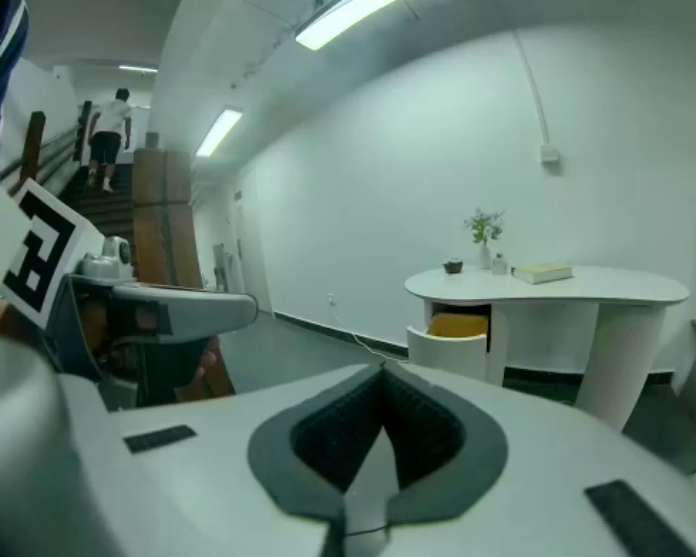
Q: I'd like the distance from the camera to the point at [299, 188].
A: about 2043 mm
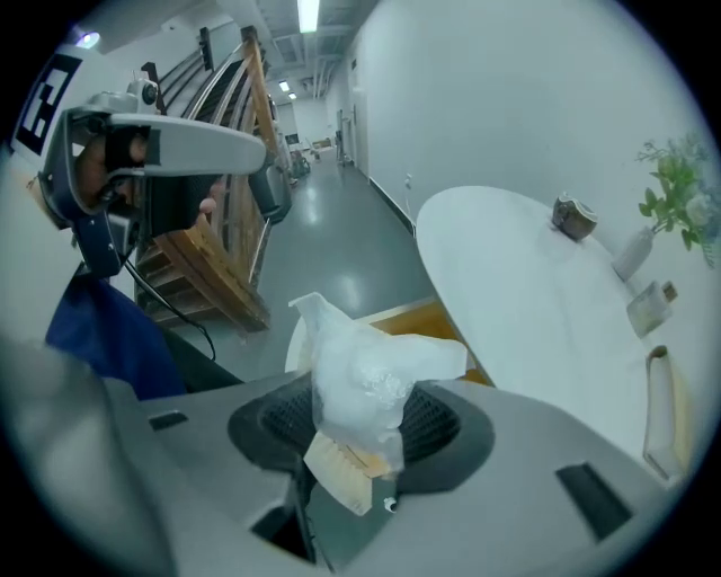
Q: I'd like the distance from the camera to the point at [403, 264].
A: about 1229 mm
